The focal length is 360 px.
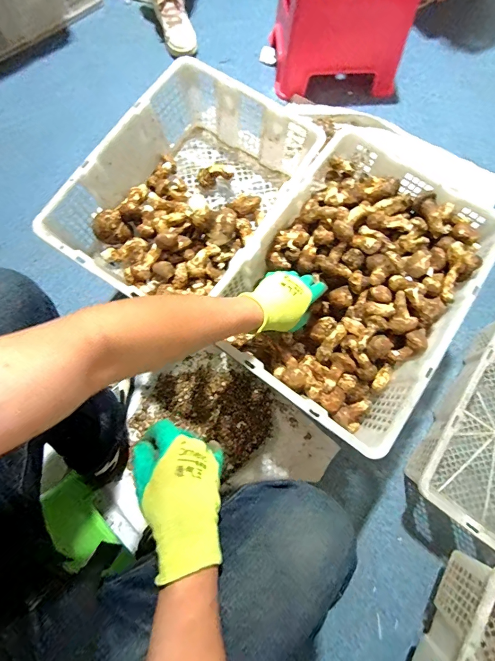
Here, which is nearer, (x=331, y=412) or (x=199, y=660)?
(x=199, y=660)

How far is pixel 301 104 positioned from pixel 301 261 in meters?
0.80

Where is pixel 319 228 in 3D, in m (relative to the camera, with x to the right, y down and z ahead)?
(0.137, -0.194, 0.664)

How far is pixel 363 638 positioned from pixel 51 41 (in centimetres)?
195.8

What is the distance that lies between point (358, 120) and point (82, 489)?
51.03 inches

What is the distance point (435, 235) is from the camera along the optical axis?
0.66 m

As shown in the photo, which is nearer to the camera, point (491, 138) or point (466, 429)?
point (466, 429)

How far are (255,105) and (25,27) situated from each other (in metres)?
1.11

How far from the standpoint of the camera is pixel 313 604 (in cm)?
38.5

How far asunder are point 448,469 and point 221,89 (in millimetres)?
1016

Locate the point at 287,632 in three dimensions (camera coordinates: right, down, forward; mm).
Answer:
(41, 294, 377)

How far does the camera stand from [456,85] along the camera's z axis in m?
1.20

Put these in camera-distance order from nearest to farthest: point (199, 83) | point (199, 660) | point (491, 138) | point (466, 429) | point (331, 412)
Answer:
point (199, 660), point (331, 412), point (199, 83), point (466, 429), point (491, 138)

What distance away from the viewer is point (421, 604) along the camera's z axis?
2.717 feet

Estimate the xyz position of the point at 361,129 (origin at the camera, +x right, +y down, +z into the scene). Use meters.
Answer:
(0.364, -0.642, 1.090)

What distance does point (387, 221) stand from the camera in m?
0.64

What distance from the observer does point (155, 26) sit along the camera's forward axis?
1258 mm

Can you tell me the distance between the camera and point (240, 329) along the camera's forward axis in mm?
483

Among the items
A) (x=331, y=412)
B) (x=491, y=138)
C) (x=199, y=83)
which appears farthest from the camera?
(x=491, y=138)

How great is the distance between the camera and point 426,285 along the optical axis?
618 millimetres

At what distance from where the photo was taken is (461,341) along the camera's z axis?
0.97 metres

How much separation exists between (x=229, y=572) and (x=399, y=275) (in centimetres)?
49.9

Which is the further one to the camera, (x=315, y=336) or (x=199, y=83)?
(x=199, y=83)
